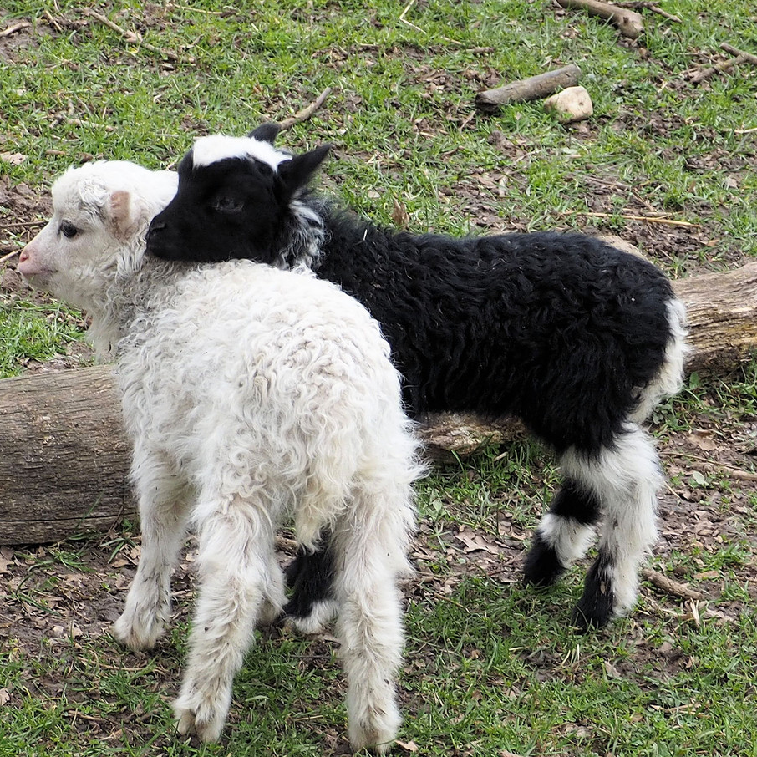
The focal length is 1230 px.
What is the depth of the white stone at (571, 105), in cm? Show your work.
Opposite edges: (545, 110), (586, 89)
Actual size ≈ 34.2 cm
Size in the image = √((586 − 545)² + (110 − 89)²) = 46 px
Depth = focal length × actual size / size in the image = 1230 × 34.2 / 46 = 914.5 cm
